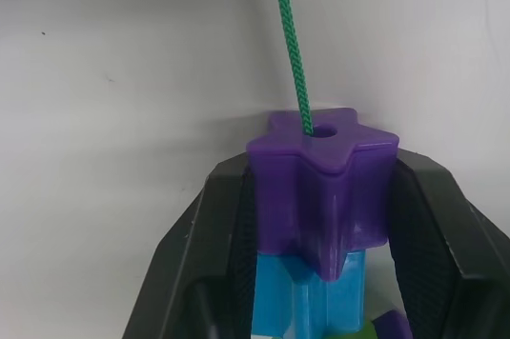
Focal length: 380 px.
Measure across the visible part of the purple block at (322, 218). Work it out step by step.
Actual size: about 4.0 cm
Opposite edges: (322, 110), (322, 278)
Size in pixels = 278 - 110 = 168 px
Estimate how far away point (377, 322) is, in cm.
11.7
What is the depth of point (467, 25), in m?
0.088
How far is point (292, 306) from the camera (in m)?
0.095
